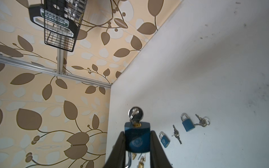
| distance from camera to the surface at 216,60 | 239 mm. |
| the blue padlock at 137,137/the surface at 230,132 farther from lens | The surface at 230,132. |
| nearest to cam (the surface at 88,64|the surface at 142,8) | The surface at 142,8. |
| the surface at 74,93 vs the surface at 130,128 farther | The surface at 74,93. |
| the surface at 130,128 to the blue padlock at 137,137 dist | 10 mm. |
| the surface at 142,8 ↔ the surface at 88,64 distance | 522 mm. |
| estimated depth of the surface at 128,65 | 704 mm. |
